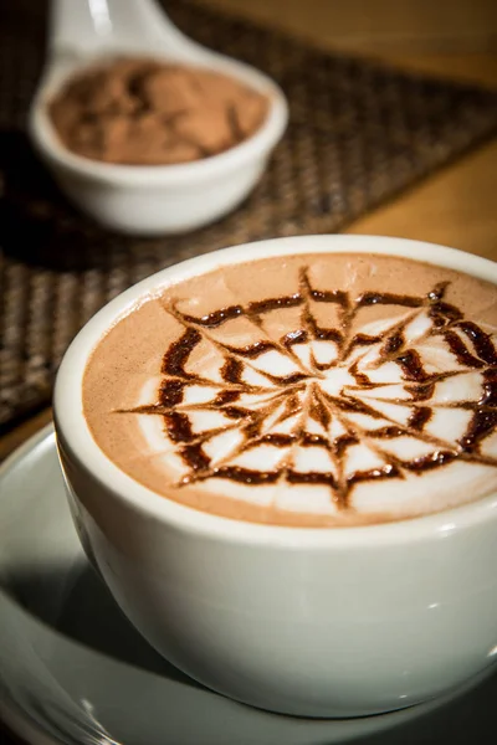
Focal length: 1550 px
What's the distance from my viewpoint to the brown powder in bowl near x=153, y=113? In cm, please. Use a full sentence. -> The brown powder in bowl near x=153, y=113 has a depth from the camera of 39.6 centimeters.
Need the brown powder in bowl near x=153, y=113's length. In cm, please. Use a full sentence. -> The estimated length of the brown powder in bowl near x=153, y=113 is 5.6 centimeters.
